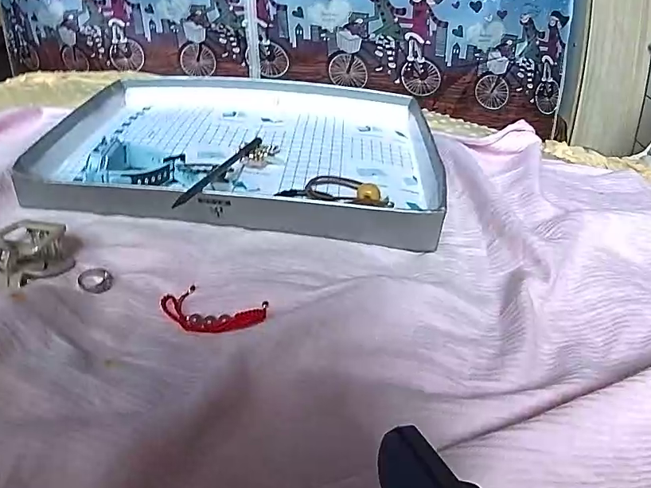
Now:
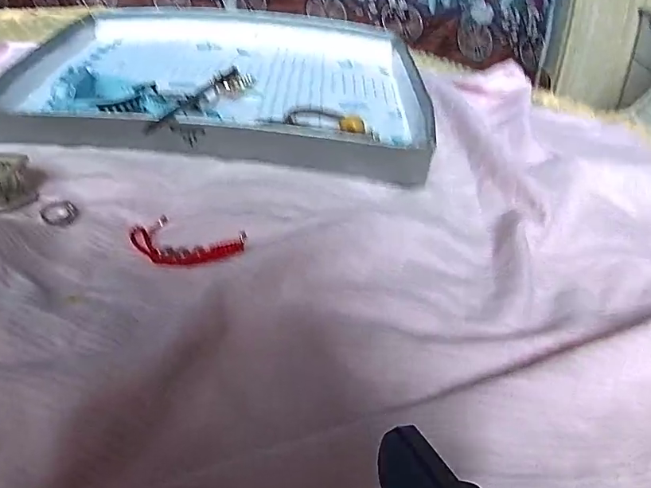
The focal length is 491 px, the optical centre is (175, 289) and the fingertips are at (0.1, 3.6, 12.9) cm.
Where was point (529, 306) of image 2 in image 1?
[533, 362]
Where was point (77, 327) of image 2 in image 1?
[113, 388]
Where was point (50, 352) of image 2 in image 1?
[89, 410]
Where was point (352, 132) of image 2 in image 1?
[369, 200]
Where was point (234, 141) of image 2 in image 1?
[258, 211]
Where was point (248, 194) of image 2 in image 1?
[270, 264]
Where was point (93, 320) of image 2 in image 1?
[128, 382]
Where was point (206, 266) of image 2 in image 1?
[231, 333]
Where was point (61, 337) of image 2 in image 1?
[99, 397]
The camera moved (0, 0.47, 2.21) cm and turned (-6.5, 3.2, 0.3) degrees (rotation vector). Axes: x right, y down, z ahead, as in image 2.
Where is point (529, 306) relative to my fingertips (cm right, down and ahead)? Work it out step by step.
Match in image 1: (533, 362)
Lens distortion: too large to triangulate
Estimated depth ≈ 20.3 cm
Right of the camera ≈ 18.2 cm
Down from the camera ≈ 0.9 cm
From the fingertips = (right, down, depth) − fingertips = (18.2, 0.9, 20.3) − (0.1, 3.6, 12.9) = (18.1, -2.7, 7.4) cm
Between the fingers? no
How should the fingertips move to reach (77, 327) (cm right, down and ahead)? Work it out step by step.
Match in image 1: (113, 388)
Lens distortion: too large to triangulate
Estimated depth ≈ 19.4 cm
Right of the camera = (x − centre x) × depth ÷ focal length = (77 − 175) × 19.4 ÷ 491 = -3.9 cm
Down from the camera = (y − centre y) × depth ÷ focal length = (327 − 289) × 19.4 ÷ 491 = 1.5 cm
From the fingertips = (right, down, depth) − fingertips = (-3.9, 1.5, 19.4) − (0.1, 3.6, 12.9) = (-4.0, -2.1, 6.5) cm
Between the fingers? no
